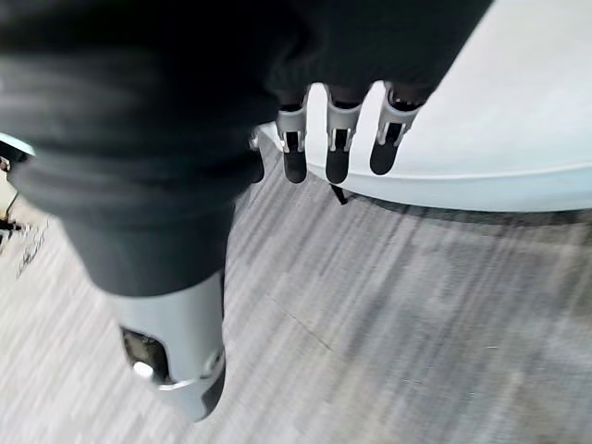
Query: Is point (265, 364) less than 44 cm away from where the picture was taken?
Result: No.
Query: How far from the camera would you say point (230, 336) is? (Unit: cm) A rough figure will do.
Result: Relative to the camera, point (230, 336) sits at a depth of 81 cm.
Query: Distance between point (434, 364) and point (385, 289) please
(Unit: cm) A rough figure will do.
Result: Point (434, 364) and point (385, 289) are 16 cm apart.
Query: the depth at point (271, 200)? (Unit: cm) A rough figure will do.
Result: The depth of point (271, 200) is 93 cm.
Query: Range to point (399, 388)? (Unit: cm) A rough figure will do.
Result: The camera sees point (399, 388) at a depth of 54 cm.
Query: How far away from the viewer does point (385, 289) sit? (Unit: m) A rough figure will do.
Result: The depth of point (385, 289) is 0.62 m.
